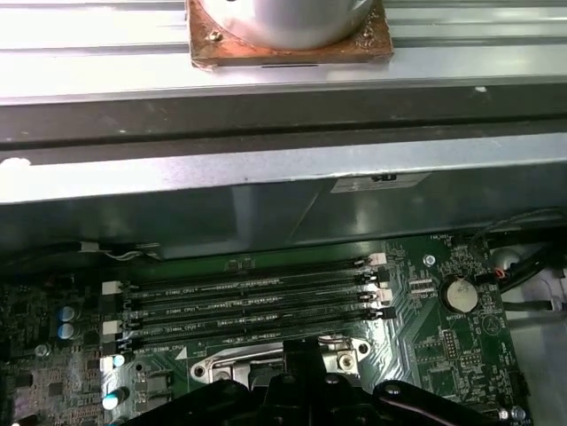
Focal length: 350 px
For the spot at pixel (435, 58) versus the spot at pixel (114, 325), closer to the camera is the spot at pixel (114, 325).
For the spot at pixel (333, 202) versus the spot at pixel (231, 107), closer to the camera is the spot at pixel (231, 107).
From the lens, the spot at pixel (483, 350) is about 0.213 metres away.
